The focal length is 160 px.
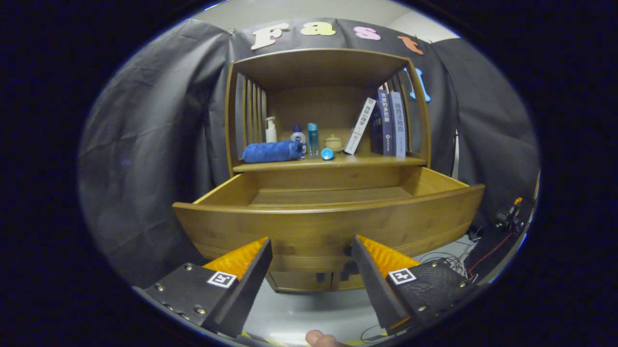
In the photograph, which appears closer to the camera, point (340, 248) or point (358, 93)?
point (340, 248)

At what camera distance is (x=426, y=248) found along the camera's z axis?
18.6 cm

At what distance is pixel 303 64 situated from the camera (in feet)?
1.290

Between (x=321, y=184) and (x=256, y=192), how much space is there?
0.213 metres

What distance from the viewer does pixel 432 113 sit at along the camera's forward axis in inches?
25.68

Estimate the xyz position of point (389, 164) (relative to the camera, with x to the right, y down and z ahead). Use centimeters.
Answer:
(19.3, -4.6, 36.5)

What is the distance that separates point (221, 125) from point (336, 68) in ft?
2.094

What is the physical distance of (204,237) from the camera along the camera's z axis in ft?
0.581

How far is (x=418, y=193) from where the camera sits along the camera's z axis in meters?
0.373

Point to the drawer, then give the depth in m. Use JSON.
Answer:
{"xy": [328, 227], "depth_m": 0.162}

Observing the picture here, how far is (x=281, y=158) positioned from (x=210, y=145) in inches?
21.56

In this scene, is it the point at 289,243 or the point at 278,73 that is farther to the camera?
the point at 278,73

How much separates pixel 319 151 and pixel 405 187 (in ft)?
1.297

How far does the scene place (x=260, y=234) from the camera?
0.168m

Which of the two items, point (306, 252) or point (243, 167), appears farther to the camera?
point (243, 167)

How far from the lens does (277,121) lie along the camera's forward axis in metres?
0.683

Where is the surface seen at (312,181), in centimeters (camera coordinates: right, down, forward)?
(-0.1, 0.7, 50.6)

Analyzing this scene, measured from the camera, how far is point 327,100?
643mm
